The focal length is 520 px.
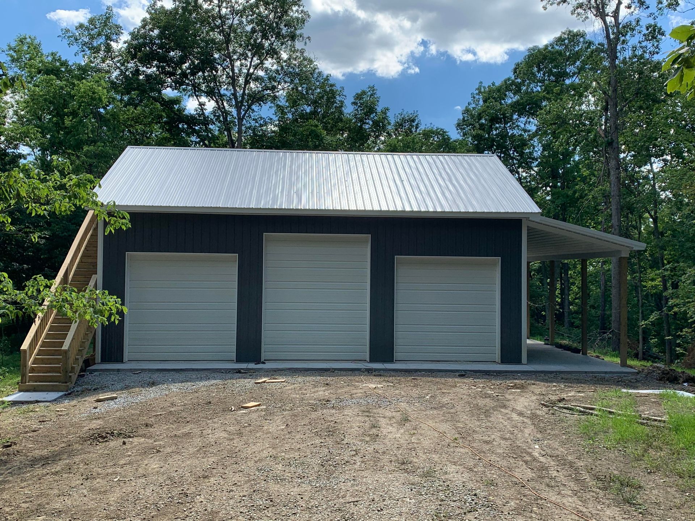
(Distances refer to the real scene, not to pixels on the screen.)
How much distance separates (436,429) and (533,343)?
1151 cm

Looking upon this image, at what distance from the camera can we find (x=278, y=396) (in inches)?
270

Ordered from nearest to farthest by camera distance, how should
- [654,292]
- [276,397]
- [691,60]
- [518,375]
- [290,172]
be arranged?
[691,60] < [276,397] < [518,375] < [290,172] < [654,292]

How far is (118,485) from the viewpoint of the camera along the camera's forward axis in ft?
12.7

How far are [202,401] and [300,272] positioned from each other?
3993 millimetres

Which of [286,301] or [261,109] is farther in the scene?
[261,109]

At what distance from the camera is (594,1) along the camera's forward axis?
57.9ft

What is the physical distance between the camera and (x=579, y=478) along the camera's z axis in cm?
399

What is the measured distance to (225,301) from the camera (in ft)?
32.9

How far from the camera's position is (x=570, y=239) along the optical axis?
10930 mm

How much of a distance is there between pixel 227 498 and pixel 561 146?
1929 cm

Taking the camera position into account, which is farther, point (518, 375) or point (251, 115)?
point (251, 115)

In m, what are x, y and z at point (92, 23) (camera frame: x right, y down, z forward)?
(-11.79, -10.97, 24.09)

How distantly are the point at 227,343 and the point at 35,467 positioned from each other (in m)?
5.66

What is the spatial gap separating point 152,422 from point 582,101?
19.0m

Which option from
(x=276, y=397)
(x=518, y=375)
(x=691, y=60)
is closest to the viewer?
(x=691, y=60)

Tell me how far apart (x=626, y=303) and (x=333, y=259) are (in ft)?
18.7

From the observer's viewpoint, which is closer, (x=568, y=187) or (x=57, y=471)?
(x=57, y=471)

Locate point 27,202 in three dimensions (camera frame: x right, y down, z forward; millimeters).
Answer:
(-3090, -561, 5027)

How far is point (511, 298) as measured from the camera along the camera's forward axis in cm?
1020

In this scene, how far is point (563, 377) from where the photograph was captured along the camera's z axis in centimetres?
916

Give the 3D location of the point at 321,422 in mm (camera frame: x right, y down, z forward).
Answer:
(-267, 1700, 5449)

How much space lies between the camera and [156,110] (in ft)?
79.8
